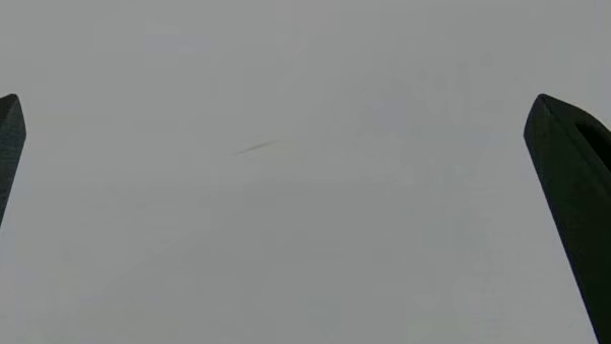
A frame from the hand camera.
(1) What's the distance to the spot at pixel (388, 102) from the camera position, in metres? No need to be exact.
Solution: 0.38
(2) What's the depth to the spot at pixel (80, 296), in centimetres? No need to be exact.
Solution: 28
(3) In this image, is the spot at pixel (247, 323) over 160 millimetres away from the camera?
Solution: yes
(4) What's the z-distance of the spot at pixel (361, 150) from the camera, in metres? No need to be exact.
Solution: 0.35
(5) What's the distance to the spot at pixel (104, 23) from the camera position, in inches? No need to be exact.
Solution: 16
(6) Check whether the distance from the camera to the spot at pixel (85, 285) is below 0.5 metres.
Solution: yes
